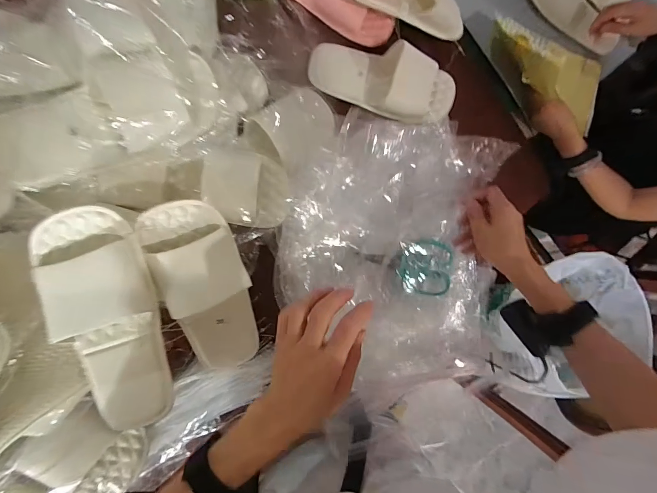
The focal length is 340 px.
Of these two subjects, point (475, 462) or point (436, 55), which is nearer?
point (436, 55)

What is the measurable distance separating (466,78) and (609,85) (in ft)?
4.898

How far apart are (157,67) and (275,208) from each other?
0.213 m

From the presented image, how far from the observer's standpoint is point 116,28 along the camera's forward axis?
38.2 centimetres

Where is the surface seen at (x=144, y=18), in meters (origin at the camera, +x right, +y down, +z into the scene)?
(-0.216, -0.267, 0.399)

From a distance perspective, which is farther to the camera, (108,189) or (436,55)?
(436,55)

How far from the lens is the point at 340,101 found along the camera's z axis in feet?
1.734

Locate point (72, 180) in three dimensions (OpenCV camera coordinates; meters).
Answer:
(-0.297, -0.077, 0.394)

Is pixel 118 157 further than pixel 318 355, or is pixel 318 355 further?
pixel 118 157

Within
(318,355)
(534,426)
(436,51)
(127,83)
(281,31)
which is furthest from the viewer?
(534,426)

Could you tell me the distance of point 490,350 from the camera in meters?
0.805

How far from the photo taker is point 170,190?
43.3 cm

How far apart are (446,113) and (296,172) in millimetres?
285

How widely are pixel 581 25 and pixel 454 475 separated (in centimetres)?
152.0

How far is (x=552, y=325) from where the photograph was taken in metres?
0.376

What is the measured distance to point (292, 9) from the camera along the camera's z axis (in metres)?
0.524

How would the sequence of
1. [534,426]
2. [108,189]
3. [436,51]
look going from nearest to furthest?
[108,189] → [436,51] → [534,426]

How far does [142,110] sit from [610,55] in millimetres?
1012

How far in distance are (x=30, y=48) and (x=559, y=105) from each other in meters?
0.819

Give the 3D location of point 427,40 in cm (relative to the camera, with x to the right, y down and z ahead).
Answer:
(16.1, -33.6, 55.4)

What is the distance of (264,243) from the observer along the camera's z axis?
19.37 inches

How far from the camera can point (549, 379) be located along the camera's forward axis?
71.1cm

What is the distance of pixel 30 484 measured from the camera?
37.7cm
